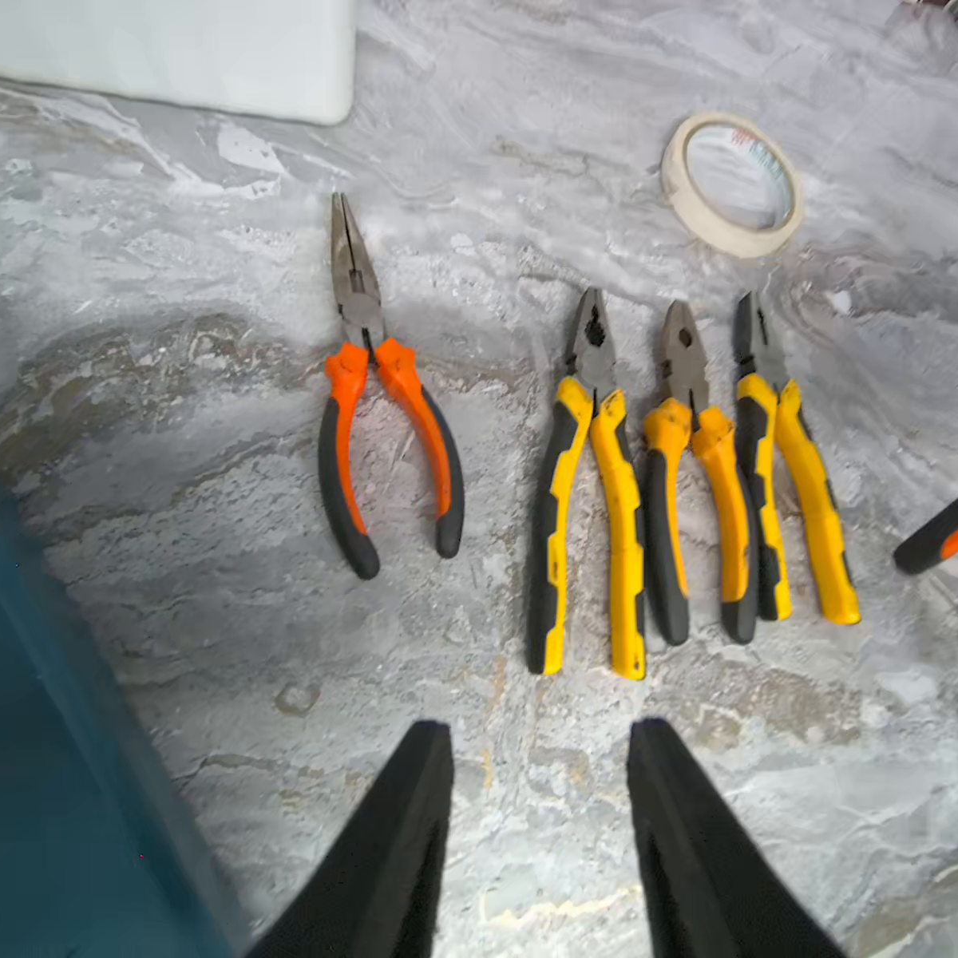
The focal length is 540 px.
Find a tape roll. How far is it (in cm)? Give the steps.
Location: (730, 131)
Edge pixels: (674, 135), (790, 236)
Apparent span = √((790 − 674)² + (236 − 135)²) = 154 px
Physical span ≈ 9.4 cm
Depth = focal length × physical span ÷ apparent span = 540 × 9.4 ÷ 154 = 33.0 cm
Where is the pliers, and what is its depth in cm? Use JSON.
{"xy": [369, 347], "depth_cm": 23.4}
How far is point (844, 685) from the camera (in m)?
0.265
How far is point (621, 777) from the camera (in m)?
0.221
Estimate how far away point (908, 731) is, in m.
0.268
